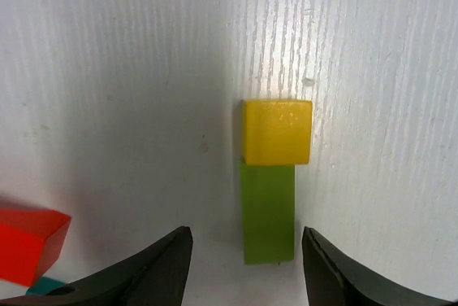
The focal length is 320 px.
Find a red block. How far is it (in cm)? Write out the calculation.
Location: (31, 234)
Opposite edges: (32, 284), (35, 211)
Apparent size = √((35 − 32)² + (284 − 211)²) = 73 px
True size ≈ 3.1 cm
Distance from the camera = focal length × true size / apparent size = 320 × 3.1 / 73 = 13.6 cm
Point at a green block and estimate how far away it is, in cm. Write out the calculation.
Location: (268, 185)
Opposite edges: (242, 212), (294, 212)
Apparent size = 294 − 242 = 52 px
True size ≈ 2.4 cm
Distance from the camera = focal length × true size / apparent size = 320 × 2.4 / 52 = 14.8 cm
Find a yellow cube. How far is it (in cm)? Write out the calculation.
Location: (277, 125)
Opposite edges: (244, 132), (310, 132)
Apparent size = 310 − 244 = 66 px
True size ≈ 2.5 cm
Distance from the camera = focal length × true size / apparent size = 320 × 2.5 / 66 = 12.1 cm
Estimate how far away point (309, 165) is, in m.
0.151
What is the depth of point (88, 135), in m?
0.137
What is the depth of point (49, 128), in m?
0.135
